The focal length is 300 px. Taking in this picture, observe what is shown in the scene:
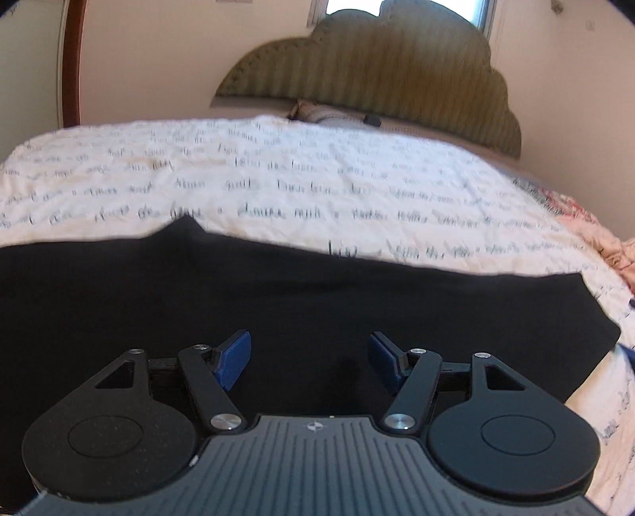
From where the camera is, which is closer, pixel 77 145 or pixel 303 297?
pixel 303 297

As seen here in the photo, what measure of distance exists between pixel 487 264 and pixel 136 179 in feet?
1.43

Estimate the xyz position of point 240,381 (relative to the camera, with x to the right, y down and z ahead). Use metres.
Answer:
(-0.035, 0.055, 0.134)

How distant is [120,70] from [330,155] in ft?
4.23

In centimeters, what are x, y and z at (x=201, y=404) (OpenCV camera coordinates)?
(-2.8, 3.4, 6.5)

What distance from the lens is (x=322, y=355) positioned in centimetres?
15.5

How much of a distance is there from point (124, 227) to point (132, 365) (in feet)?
0.65

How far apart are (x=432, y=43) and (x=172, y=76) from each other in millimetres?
1358

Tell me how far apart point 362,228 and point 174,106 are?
1.33m

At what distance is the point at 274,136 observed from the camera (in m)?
0.53

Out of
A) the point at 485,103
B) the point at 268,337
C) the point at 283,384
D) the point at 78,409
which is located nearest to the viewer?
the point at 78,409

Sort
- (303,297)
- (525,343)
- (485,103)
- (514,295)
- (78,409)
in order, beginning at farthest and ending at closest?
(485,103) → (514,295) → (525,343) → (303,297) → (78,409)

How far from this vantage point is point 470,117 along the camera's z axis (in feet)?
5.03

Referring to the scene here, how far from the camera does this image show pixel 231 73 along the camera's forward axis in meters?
1.11

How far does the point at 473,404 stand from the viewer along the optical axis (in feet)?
0.20

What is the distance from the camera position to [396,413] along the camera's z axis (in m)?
0.06

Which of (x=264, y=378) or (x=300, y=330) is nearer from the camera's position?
(x=264, y=378)

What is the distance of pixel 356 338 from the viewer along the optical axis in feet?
0.55

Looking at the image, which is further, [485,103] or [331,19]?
[485,103]

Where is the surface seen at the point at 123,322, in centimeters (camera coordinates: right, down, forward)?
(-10.9, 3.1, 14.3)

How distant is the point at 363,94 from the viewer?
131.7 centimetres

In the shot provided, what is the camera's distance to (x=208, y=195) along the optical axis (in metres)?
0.30

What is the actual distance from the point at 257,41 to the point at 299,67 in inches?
9.63
